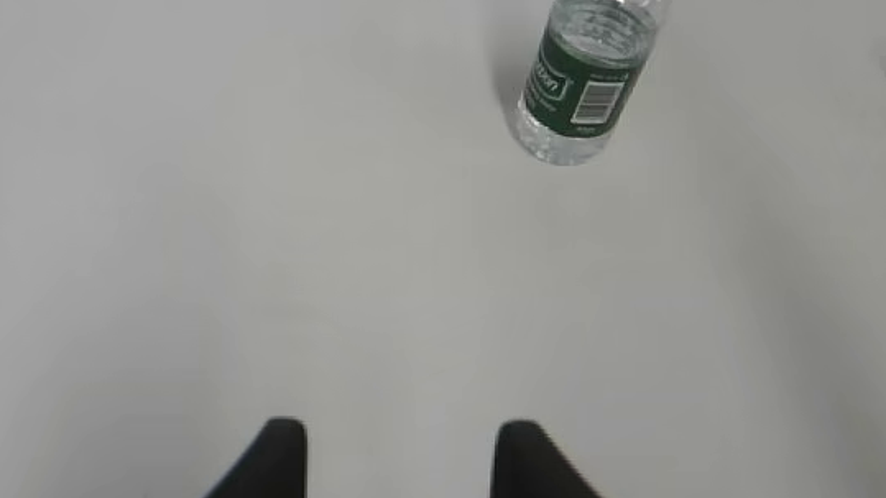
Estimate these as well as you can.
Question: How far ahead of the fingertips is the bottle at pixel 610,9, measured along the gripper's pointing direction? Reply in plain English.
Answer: Looks like 33 cm.

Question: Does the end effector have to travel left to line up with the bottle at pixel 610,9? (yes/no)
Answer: No.

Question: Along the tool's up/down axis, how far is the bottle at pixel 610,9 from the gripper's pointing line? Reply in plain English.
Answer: You need 4 cm up.

